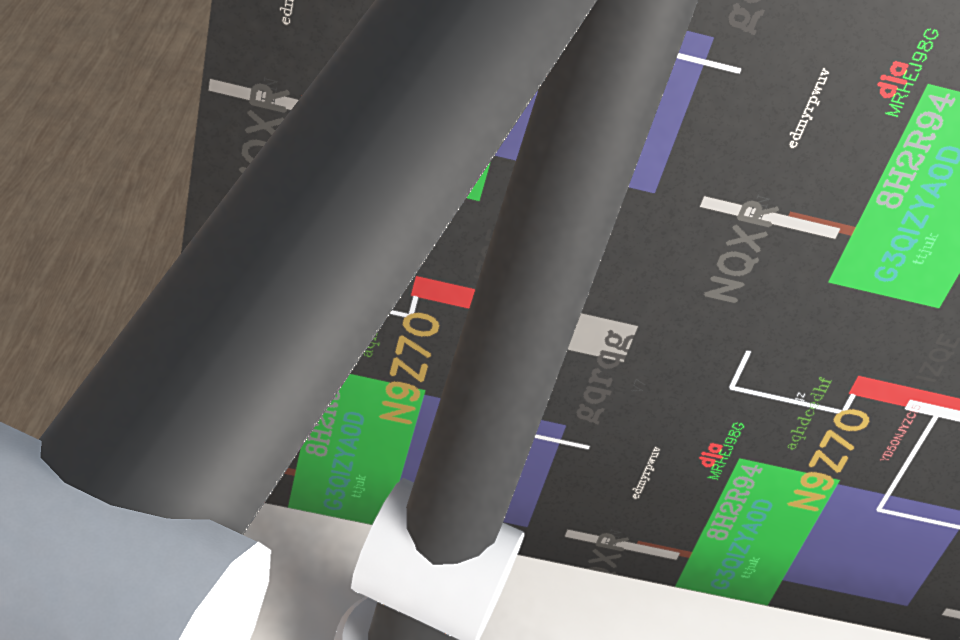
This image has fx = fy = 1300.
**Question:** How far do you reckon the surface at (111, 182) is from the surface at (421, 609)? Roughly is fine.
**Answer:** 2094 mm.

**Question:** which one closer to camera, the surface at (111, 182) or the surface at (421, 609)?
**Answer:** The surface at (421, 609).

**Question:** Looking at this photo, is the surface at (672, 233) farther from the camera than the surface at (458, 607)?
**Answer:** Yes.

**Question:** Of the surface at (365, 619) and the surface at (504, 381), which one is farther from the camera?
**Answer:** The surface at (365, 619).

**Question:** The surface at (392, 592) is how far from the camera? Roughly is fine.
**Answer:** 729 mm.

